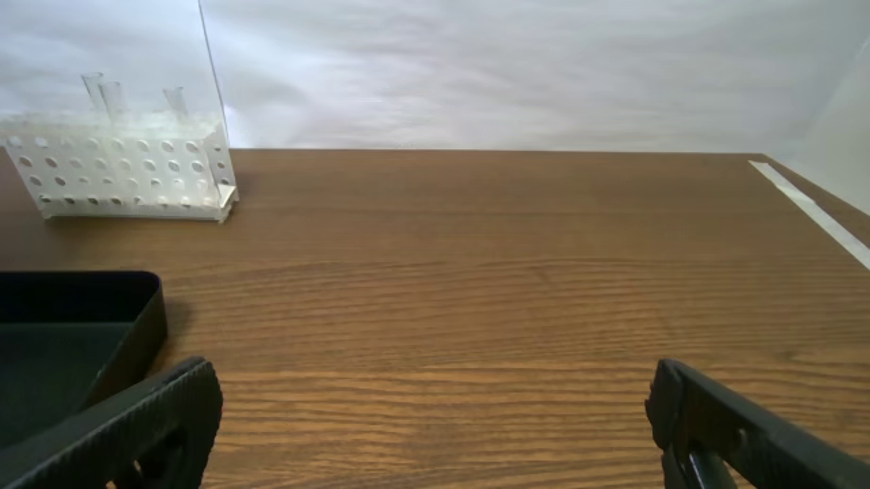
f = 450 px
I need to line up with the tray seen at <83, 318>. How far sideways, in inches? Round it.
Left: 11 inches.

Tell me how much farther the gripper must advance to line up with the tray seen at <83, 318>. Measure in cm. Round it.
16 centimetres.

